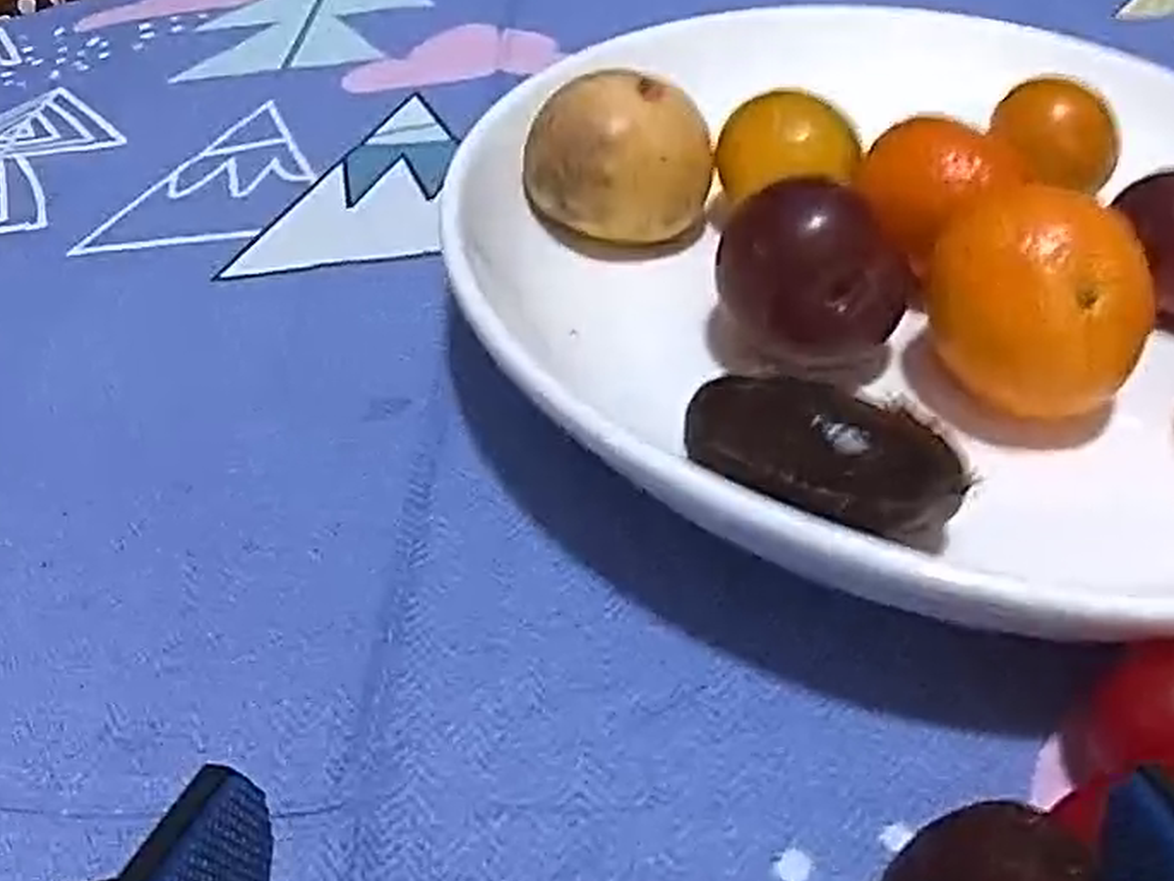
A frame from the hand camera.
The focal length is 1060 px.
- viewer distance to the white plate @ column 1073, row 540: 19.0 cm
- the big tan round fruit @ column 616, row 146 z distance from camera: 23.1 cm
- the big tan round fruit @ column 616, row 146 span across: 4.5 cm
